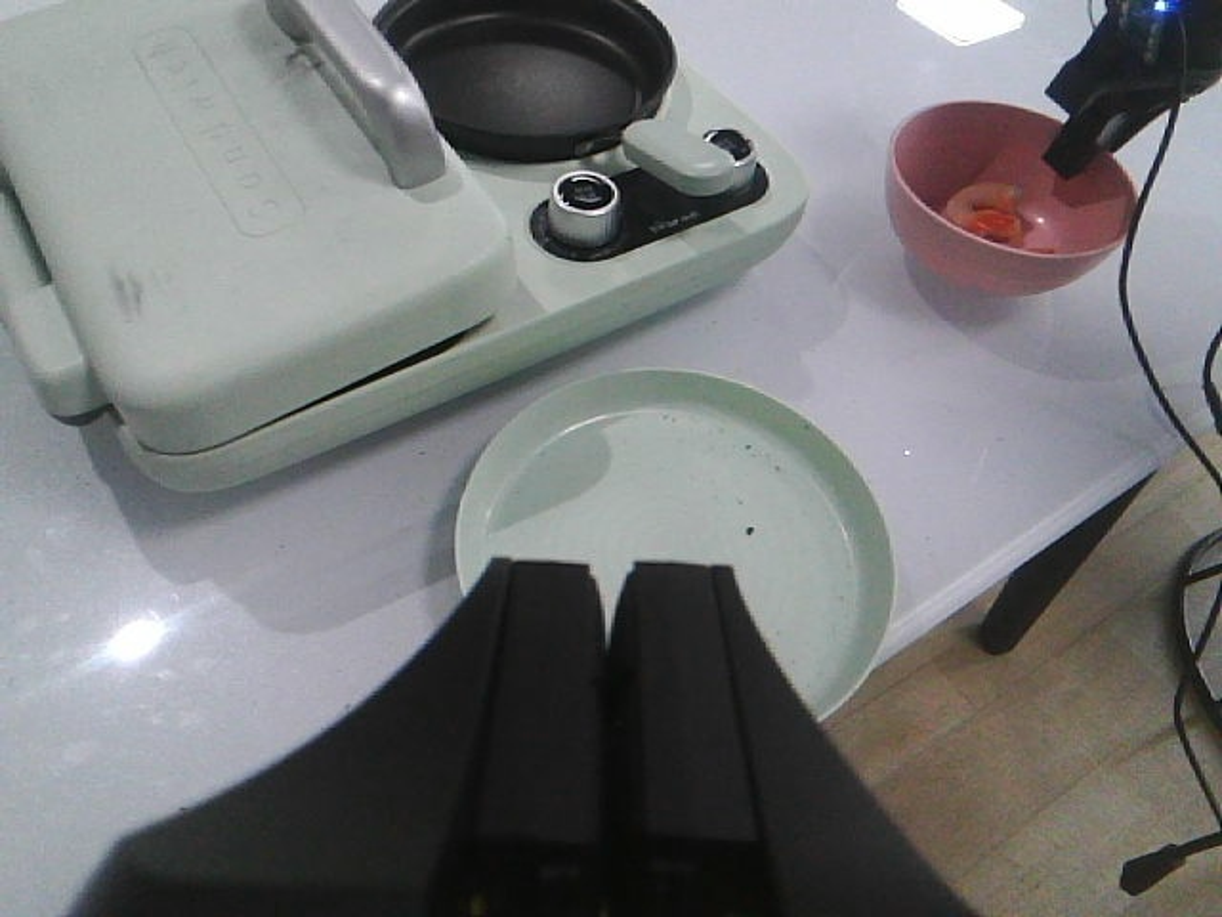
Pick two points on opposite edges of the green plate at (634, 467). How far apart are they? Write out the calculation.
Physical size: about 18.3 cm
Edges: (487, 445), (891, 590)
Apparent size = sqrt((891 - 487)^2 + (590 - 445)^2) = 429 px
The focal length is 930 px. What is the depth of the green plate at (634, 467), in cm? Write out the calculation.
Distance from the camera = focal length * physical size / apparent size = 930 * 18.3 / 429 = 39.7 cm
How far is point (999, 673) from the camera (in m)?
1.27
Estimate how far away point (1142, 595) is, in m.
1.37
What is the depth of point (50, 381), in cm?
34.3
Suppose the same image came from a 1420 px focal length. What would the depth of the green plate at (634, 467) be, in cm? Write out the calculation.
Distance from the camera = focal length * physical size / apparent size = 1420 * 18.3 / 429 = 60.6 cm
